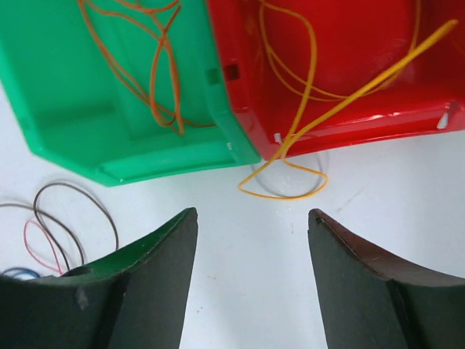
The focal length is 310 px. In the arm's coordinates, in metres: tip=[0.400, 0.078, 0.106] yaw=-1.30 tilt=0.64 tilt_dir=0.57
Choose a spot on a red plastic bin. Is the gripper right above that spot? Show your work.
Red plastic bin: pixel (441, 93)
Spot straight below the gripper: (278, 170)
Gap right in the picture ≈ 0.091 m
Gap up in the picture ≈ 0.057 m
Picture right, in the arm's axes = (cos(yaw), sin(yaw)) = (cos(-1.30), sin(-1.30)) = (0.267, -0.964)
Picture up, in the arm's axes = (-sin(yaw), cos(yaw)) = (0.964, 0.267)
Move = gap right × picture right + gap up × picture up = 0.091 × (0.267, -0.964) + 0.057 × (0.964, 0.267) = (0.079, -0.073) m
Goal = tip + move = (0.400, 0.078) + (0.079, -0.073) = (0.479, 0.005) m
Distance to move = √(0.079² + (-0.073)²) = 0.108 m
Lined up (within 0.02 m)? 0.108 ≥ 0.02, so no
